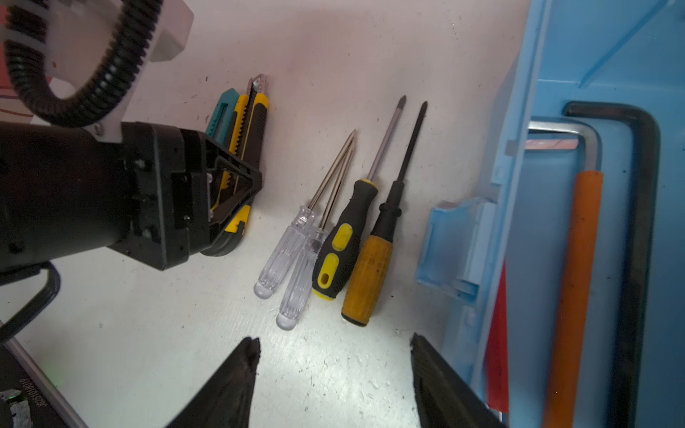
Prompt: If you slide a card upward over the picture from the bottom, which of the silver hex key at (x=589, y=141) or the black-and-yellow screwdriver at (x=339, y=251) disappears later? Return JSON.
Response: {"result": "the silver hex key"}

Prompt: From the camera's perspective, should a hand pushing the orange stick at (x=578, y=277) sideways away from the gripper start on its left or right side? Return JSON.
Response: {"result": "left"}

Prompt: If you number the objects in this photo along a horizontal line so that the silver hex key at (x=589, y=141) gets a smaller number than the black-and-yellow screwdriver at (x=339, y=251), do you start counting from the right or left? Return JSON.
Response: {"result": "right"}

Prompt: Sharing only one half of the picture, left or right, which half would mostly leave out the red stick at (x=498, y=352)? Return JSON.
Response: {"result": "left"}

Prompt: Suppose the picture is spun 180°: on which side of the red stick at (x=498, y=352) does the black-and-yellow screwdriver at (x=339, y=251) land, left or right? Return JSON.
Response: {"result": "right"}

